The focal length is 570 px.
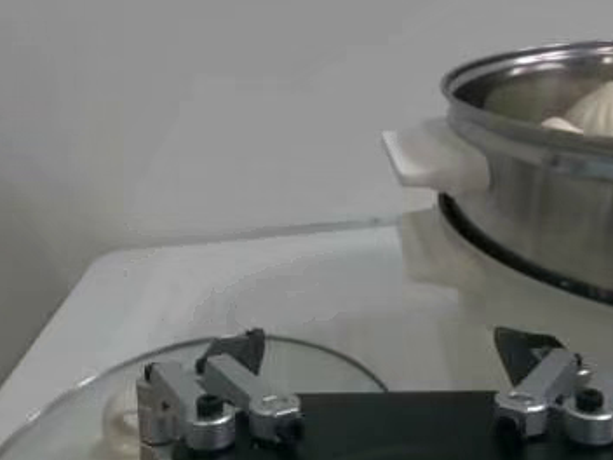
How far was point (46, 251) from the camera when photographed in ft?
2.33

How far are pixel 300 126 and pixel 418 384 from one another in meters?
0.33

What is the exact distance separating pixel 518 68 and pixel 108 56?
0.42 metres

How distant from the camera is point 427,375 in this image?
43.2cm

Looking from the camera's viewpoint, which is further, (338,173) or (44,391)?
(338,173)

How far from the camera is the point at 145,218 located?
0.69 m

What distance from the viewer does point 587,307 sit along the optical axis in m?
0.25

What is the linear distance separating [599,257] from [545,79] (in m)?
0.23

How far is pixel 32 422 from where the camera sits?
437mm

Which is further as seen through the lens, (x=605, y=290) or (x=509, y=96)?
(x=509, y=96)

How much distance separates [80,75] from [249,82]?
179 millimetres

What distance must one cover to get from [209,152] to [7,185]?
235 millimetres

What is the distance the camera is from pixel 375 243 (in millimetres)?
635

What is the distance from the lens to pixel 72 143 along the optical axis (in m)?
0.65

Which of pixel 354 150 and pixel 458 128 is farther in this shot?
pixel 354 150

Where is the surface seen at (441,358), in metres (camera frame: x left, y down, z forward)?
(-0.107, 0.100, 0.449)

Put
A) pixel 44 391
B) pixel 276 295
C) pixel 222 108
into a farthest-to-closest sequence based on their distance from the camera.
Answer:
pixel 222 108 → pixel 276 295 → pixel 44 391

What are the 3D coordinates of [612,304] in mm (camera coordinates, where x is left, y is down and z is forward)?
(-131, 32, 236)

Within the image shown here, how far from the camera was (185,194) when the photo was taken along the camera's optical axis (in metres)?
0.68

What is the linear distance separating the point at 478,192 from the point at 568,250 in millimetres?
58

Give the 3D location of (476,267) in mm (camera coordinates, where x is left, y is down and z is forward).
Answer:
(-91, 20, 303)

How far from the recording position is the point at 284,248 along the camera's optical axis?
0.65 m

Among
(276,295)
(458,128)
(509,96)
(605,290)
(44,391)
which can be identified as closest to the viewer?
(605,290)
